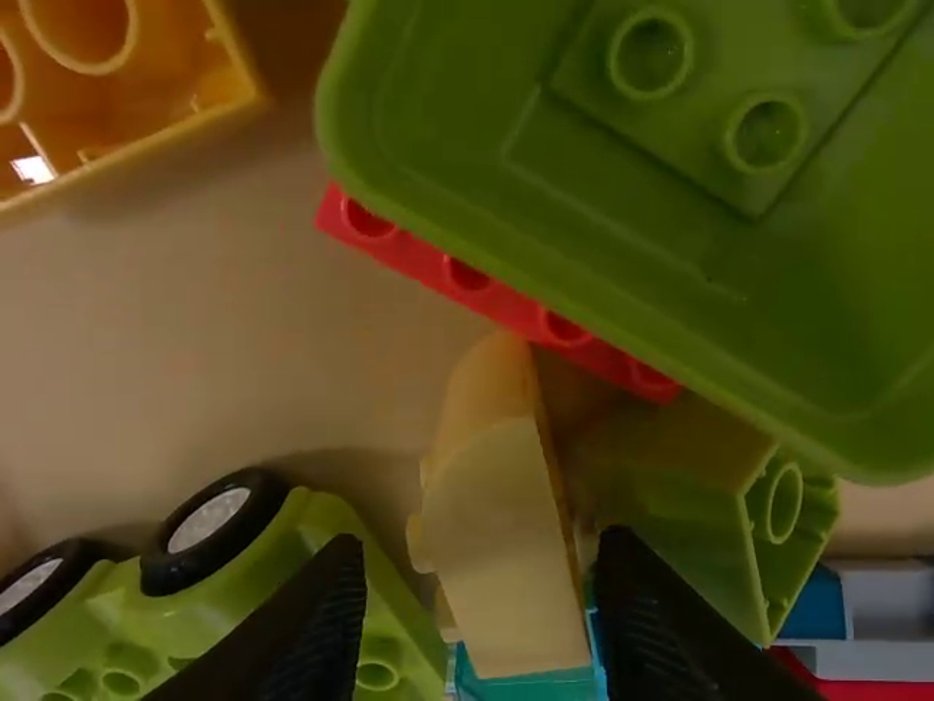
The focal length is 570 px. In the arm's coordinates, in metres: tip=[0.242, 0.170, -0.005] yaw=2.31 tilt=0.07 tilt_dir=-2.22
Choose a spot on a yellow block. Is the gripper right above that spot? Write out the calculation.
Yellow block: pixel (504, 571)
Where the gripper would land: (482, 563)
Offset right in the image ≈ 0.004 m
Offset up in the image ≈ 0.006 m
Image right, in the arm's axes = (cos(yaw), sin(yaw)) = (cos(2.31), sin(2.31)) = (-0.674, 0.739)
Image up, in the arm's axes = (-sin(yaw), cos(yaw)) = (-0.739, -0.674)
Move = offset right × image right + offset up × image up = 0.004 × (-0.674, 0.739) + 0.006 × (-0.739, -0.674) = (-0.007, -0.001) m
Goal = tip + move = (0.242, 0.170) + (-0.007, -0.001) = (0.235, 0.169) m
Length of the move = √((-0.007)² + (-0.001)²) = 0.007 m
Lined up (within 0.02 m)? 0.007 < 0.02, so yes
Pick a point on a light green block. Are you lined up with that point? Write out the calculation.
Light green block: pixel (686, 511)
Where the gripper would land: (482, 563)
Offset right in the image ≈ 0.030 m
Offset up in the image ≈ 0.014 m
Image right, in the arm's axes = (cos(yaw), sin(yaw)) = (cos(2.31), sin(2.31)) = (-0.674, 0.739)
Image up, in the arm's axes = (-sin(yaw), cos(yaw)) = (-0.739, -0.674)
Move = offset right × image right + offset up × image up = 0.030 × (-0.674, 0.739) + 0.014 × (-0.739, -0.674) = (-0.031, 0.013) m
Goal = tip + move = (0.242, 0.170) + (-0.031, 0.013) = (0.211, 0.183) m
Length of the move = √((-0.031)² + 0.013²) = 0.034 m
Lined up (within 0.02 m)? 0.034 ≥ 0.02, so no
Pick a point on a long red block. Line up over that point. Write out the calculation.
Long red block: pixel (475, 292)
Where the gripper would land: (482, 563)
Offset right in the image ≈ -0.001 m
Offset up in the image ≈ 0.045 m
Image right, in the arm's axes = (cos(yaw), sin(yaw)) = (cos(2.31), sin(2.31)) = (-0.674, 0.739)
Image up, in the arm's axes = (-sin(yaw), cos(yaw)) = (-0.739, -0.674)
Move = offset right × image right + offset up × image up = -0.001 × (-0.674, 0.739) + 0.045 × (-0.739, -0.674) = (-0.033, -0.031) m
Goal = tip + move = (0.242, 0.170) + (-0.033, -0.031) = (0.209, 0.139) m
Length of the move = √((-0.033)² + (-0.031)²) = 0.045 m
Already lined up (within 0.02 m)? 0.045 ≥ 0.02, so no
